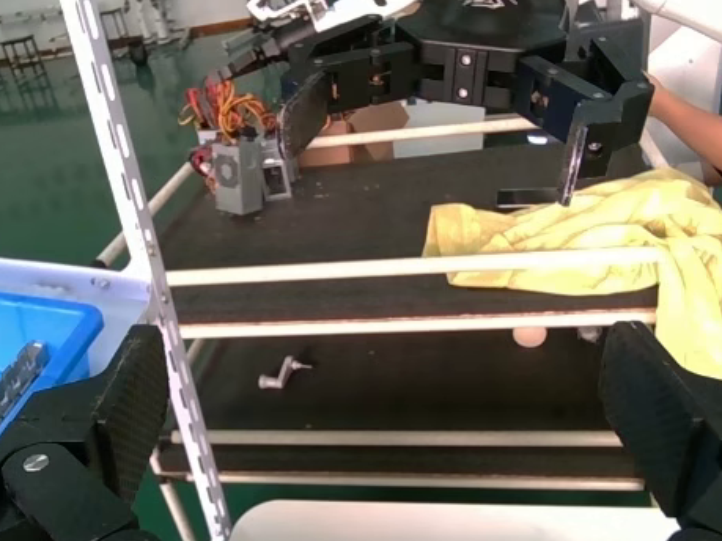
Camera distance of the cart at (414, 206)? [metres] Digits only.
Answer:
1.58
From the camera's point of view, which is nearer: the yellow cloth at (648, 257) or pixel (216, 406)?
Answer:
yellow cloth at (648, 257)
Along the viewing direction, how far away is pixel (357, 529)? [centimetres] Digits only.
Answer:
77
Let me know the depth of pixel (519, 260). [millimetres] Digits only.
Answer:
1160
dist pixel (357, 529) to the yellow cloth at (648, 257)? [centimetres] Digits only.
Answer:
69
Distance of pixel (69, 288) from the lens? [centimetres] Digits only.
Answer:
67
